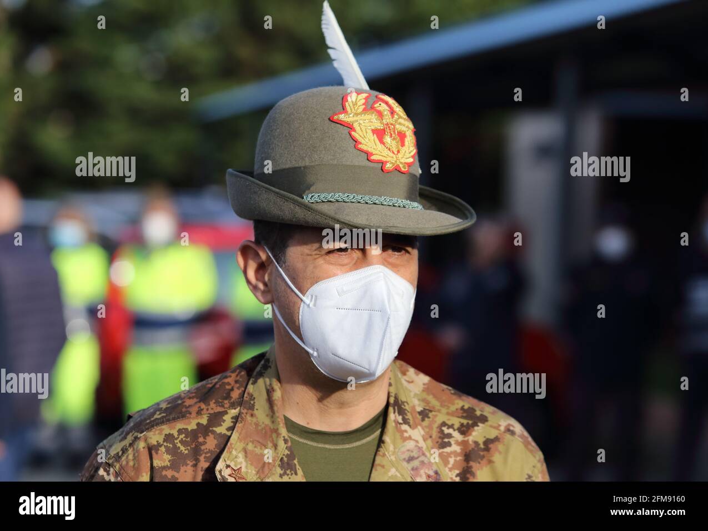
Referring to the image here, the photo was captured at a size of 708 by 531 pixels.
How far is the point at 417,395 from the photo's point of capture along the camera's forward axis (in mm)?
2631

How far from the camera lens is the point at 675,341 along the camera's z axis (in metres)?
11.8

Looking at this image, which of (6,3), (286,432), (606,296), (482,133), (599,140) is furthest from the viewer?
(6,3)

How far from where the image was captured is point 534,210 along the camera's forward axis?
11.4m

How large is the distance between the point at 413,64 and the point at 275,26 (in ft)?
70.8

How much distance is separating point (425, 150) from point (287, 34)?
2176cm

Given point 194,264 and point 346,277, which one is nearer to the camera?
point 346,277

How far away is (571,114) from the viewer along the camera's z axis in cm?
853

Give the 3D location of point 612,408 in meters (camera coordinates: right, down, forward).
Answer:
(1.95, 1.08, 7.39)

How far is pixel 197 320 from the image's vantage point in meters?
7.79

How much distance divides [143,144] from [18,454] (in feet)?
78.5

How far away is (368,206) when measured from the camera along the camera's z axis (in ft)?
7.94

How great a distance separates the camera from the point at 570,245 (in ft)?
29.2

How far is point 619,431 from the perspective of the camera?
7399 mm

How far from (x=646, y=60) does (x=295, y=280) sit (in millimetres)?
8018

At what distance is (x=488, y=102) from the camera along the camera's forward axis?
504 inches

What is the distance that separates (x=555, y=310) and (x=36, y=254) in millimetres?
4934

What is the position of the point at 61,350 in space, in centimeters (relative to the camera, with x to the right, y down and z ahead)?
(-197, 57, 661)

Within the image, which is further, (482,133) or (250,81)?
(250,81)

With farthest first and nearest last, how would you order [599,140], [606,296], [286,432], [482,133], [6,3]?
[6,3] → [482,133] → [599,140] → [606,296] → [286,432]

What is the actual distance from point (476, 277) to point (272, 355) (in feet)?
16.2

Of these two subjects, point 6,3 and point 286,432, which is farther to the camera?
point 6,3

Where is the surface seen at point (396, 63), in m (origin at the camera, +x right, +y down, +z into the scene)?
(0.43, -2.07, 10.04)
